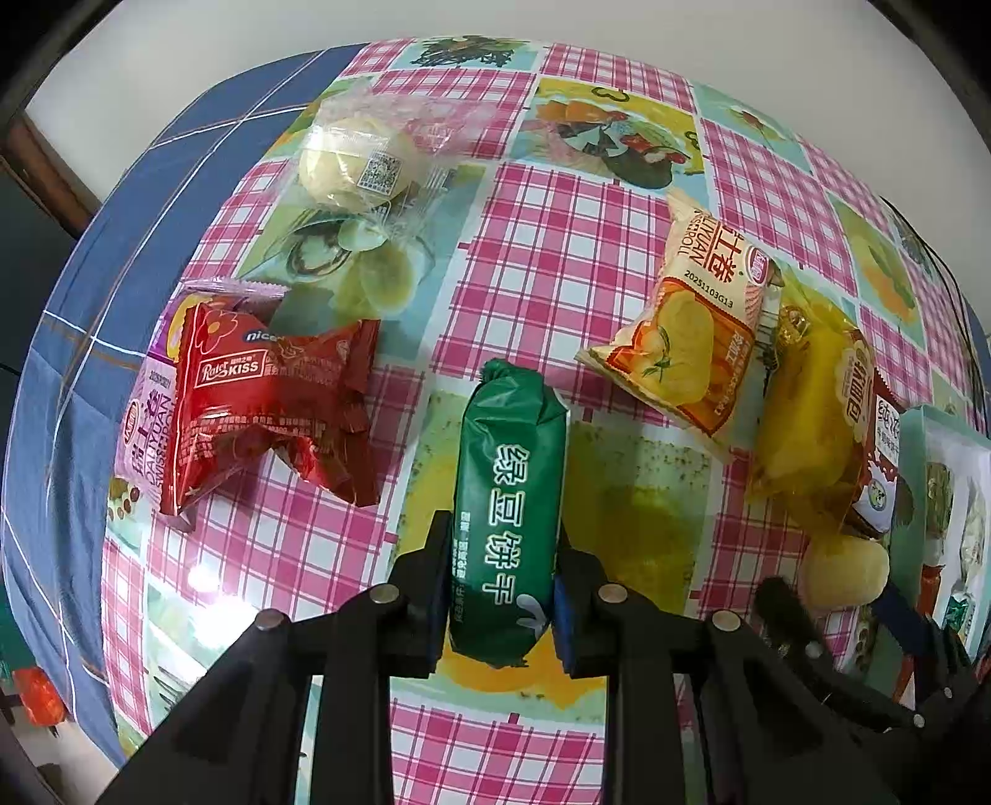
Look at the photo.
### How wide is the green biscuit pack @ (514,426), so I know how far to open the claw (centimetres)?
2.4cm

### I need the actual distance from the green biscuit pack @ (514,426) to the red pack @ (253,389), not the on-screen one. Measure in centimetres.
7.2cm

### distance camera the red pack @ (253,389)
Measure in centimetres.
8.9cm

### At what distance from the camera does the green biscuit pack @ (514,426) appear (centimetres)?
8.6cm

